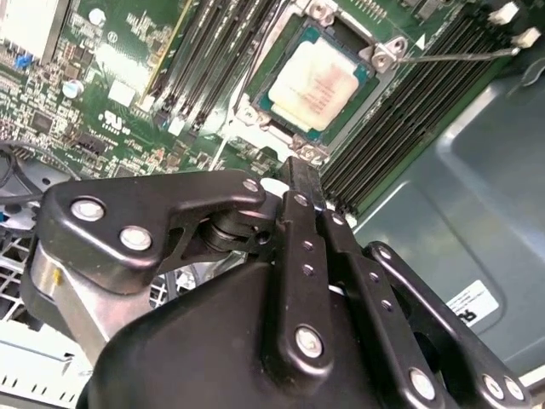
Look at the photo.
the cpu seen at (315, 81) further than 30 cm from cam
Answer: no
How far into the scene is the spot at pixel (65, 152), counting from the camera, in centimeters? Digits only.
Answer: 22.6
Where along the depth axis is the socket seen at (376, 57), counting from the camera, in centimeters? Digits only.
Answer: 19.2
The spot at pixel (218, 156) closer than the spot at pixel (439, 234)?
Answer: no
As seen in the photo, which lies farther from the camera: the spot at pixel (111, 280) or the spot at pixel (30, 218)?
Answer: spot at pixel (30, 218)
How far are the spot at pixel (30, 218) and the cpu seen at (315, 81) from each other, in centimeters? Digits only.
Answer: 24.2
Depth of the spot at pixel (388, 73) from the viewer, in centimeters? Digits only.
Answer: 20.2
depth of the spot at pixel (380, 242)
[centimeters] Digits only.
Answer: 12.6
